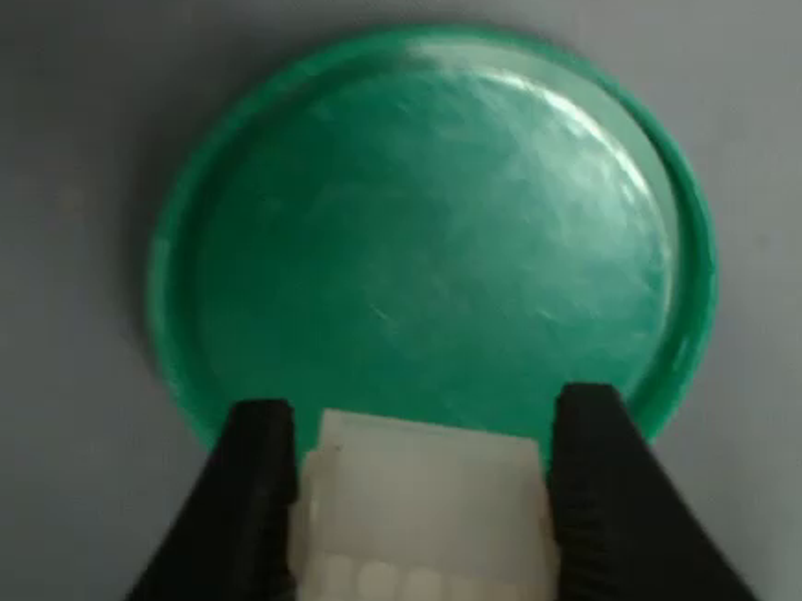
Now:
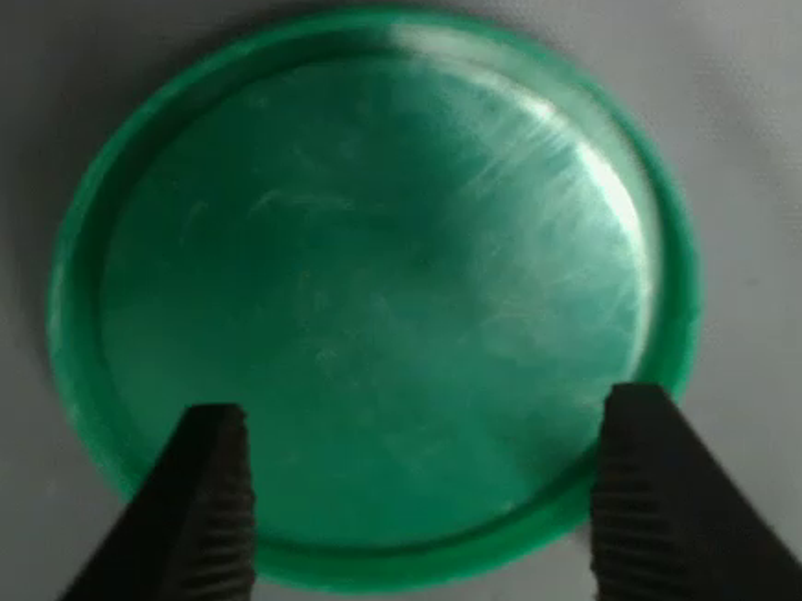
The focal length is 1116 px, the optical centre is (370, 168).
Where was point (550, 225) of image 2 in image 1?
[578, 203]
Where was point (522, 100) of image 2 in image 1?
[545, 95]
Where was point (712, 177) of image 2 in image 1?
[717, 152]
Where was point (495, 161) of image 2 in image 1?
[526, 149]
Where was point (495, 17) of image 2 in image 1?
[517, 26]
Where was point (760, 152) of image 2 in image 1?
[757, 126]
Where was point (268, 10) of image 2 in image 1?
[323, 33]
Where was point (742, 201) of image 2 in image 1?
[744, 171]
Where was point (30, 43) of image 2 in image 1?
[124, 75]
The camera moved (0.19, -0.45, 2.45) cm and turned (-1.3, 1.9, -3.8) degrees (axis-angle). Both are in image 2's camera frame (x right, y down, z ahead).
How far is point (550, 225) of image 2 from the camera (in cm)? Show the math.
Match in image 1: (578, 203)
Lens distortion: small
Without the rotation = (578, 203) rotated by (1.3, -1.9, 3.8) degrees = (538, 190)
Parallax in y = 190 − 225 = -35 px
Pixels from centre = 190 − 168 = 22 px
Depth = (focal length × move down − pixels from centre × move ahead) ÷ parallax = (1116 × (-0.45) − 22 × 2.45) ÷ (-35) = (-502.2 − 53.9) ÷ (-35) = -556.1 ÷ (-35) = 15.9 cm
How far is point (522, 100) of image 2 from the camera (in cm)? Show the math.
Match in image 1: (545, 95)
Lens distortion: small
Without the rotation = (545, 95) rotated by (1.3, -1.9, 3.8) degrees = (513, 80)
Parallax in y = 80 − 100 = -20 px
Pixels from centre = 80 − 168 = -88 px
Depth = (focal length × move down − pixels from centre × move ahead) ÷ parallax = (1116 × (-0.45) − (-88) × 2.45) ÷ (-20) = (-502.2 − (-215.6)) ÷ (-20) = -286.6 ÷ (-20) = 14.3 cm
